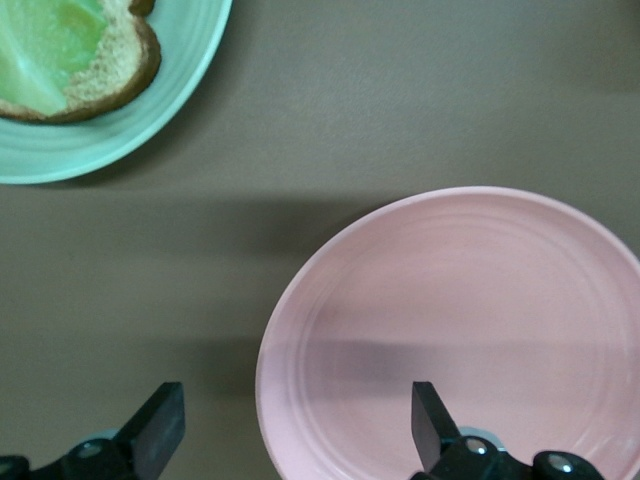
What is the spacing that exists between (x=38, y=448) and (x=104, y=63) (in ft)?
0.693

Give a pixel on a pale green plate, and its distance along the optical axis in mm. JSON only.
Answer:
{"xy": [170, 90], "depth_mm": 165}

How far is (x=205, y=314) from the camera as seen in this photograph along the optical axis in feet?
0.663

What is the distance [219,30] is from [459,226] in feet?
0.448

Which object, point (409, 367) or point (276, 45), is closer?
point (276, 45)

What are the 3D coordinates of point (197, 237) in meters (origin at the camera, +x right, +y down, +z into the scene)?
(-0.063, -0.003, 0.194)

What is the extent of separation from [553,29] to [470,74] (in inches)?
1.61

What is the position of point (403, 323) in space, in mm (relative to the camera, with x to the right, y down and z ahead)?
(42, 41, 201)

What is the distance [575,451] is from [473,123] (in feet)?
0.588

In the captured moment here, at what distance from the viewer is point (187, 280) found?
19.9 centimetres

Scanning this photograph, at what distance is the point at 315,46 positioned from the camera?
0.177 meters

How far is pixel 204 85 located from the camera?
181mm

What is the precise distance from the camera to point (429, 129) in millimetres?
183

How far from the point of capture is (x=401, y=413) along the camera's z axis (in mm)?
210

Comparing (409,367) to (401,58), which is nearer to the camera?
(401,58)

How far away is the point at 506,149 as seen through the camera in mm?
185

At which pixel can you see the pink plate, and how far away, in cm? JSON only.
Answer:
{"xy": [450, 330], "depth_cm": 20.1}

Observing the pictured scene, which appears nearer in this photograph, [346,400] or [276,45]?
[276,45]

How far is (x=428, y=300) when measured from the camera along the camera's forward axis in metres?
0.198
